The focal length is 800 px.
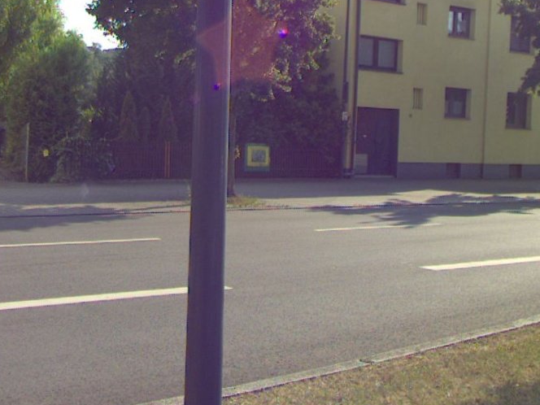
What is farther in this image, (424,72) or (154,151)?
(424,72)

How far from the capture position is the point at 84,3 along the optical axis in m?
17.1

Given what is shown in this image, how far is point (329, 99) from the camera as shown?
26.1m

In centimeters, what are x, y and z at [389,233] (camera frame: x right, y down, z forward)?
(176, 44, 1263)

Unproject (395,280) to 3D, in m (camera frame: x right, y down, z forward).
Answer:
(1.23, 0.74, 8.47)

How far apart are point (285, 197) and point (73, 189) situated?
4.74 metres

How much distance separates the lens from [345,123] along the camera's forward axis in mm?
26004

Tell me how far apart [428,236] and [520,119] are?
21.2 meters

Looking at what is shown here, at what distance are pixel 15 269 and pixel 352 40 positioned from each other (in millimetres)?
19382

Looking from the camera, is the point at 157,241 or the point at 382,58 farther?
the point at 382,58

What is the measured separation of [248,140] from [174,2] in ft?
25.4

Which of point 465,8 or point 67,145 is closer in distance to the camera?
point 67,145

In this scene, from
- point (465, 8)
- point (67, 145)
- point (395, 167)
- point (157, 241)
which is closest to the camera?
point (157, 241)

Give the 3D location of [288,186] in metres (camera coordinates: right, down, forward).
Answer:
(0.42, -0.41, 21.08)

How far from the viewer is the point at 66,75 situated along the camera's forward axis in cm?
2495

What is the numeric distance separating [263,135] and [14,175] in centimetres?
745

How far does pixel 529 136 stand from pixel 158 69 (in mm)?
14639

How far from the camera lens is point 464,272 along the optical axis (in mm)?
9190

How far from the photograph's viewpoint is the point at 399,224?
1420 cm

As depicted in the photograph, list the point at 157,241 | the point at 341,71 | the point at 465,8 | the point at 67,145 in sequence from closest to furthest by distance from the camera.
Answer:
the point at 157,241 < the point at 67,145 < the point at 341,71 < the point at 465,8

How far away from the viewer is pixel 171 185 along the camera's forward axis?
1936cm

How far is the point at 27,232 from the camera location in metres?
11.0

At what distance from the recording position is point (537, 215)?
52.9ft
